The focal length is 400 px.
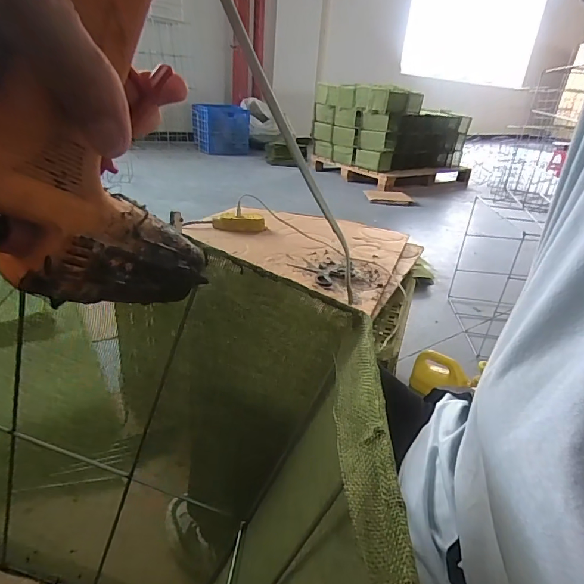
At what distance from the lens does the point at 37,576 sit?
0.548 m

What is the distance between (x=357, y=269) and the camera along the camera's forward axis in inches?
33.90

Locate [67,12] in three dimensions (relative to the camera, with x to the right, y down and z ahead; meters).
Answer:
(-0.067, -0.083, 0.120)

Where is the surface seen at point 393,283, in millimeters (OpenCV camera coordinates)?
(209, -18, 829)

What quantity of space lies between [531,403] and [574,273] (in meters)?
0.065

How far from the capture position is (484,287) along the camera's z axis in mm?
1500

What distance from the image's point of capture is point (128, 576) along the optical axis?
1.951 feet

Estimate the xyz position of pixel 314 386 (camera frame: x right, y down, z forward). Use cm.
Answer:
(1.9, 8.0, 33.8)

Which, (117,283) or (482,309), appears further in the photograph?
(482,309)

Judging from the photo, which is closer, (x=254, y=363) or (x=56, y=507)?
(x=254, y=363)

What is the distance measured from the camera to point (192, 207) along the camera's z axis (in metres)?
2.245

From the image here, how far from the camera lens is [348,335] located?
311 mm

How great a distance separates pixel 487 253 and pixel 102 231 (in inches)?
59.24

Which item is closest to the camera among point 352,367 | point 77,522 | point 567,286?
point 567,286

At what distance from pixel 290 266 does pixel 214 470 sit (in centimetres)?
51.1

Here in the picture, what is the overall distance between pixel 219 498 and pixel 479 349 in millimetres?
1026

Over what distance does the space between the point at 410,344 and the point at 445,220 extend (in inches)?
57.61

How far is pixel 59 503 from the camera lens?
2.323 ft

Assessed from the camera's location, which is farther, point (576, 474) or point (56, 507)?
point (56, 507)

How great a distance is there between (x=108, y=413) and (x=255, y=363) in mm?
574

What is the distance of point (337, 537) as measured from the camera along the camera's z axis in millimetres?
223

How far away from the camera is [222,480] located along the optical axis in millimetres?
419

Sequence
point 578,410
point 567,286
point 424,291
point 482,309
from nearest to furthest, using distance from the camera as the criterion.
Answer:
point 578,410
point 567,286
point 482,309
point 424,291
